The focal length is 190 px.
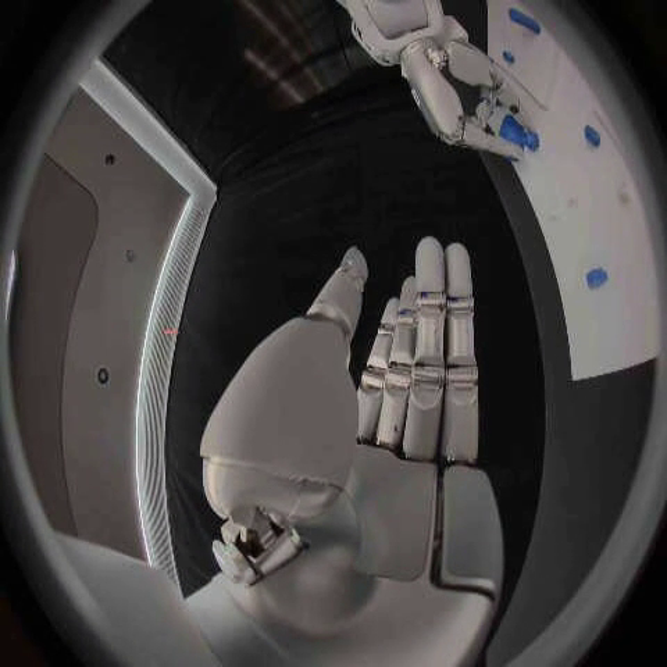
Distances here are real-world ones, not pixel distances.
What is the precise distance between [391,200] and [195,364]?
49.94 inches

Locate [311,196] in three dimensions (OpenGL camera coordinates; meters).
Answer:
(-0.140, 0.599, -0.935)

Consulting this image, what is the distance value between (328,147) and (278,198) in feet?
1.39

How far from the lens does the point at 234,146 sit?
1087 mm

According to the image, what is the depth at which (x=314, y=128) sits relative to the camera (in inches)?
42.95

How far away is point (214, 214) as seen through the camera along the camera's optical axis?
1.30 meters

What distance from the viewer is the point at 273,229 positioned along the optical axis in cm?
97.0

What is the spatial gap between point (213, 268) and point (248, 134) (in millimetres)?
872

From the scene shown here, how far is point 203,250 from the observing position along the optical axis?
3.932ft

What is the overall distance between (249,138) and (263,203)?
55.2cm

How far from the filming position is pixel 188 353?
0.95 metres

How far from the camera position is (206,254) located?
1.18 meters

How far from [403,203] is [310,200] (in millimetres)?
497

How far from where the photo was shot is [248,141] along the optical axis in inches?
42.49

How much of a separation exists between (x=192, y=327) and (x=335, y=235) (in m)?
1.01

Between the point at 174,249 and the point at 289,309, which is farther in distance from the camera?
the point at 174,249

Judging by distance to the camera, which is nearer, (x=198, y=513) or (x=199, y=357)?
(x=198, y=513)

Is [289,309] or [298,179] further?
[298,179]

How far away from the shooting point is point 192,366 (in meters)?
0.92

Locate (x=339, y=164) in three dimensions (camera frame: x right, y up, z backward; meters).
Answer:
(0.014, 0.776, -0.931)

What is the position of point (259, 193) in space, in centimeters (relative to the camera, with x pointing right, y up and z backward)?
(-54.8, 77.4, -112.0)
